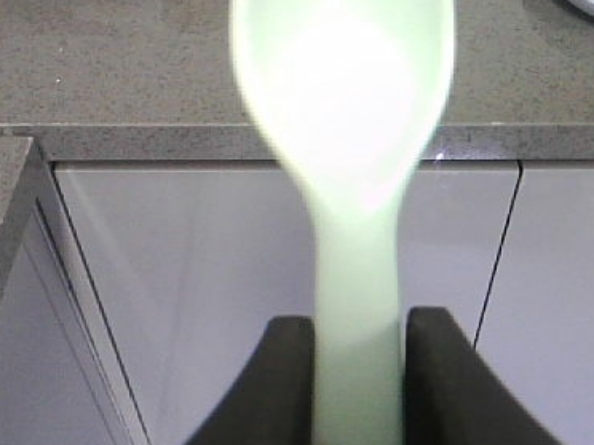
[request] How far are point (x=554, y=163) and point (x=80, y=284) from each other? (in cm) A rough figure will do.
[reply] 47 centimeters
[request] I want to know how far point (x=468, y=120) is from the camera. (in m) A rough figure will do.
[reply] 0.62 meters
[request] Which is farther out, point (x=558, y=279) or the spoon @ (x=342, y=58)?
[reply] Point (x=558, y=279)
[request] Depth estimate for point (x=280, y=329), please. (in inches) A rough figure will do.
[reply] 4 inches
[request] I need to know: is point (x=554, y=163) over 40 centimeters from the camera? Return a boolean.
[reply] True
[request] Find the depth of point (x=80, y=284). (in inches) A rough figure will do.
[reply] 31 inches
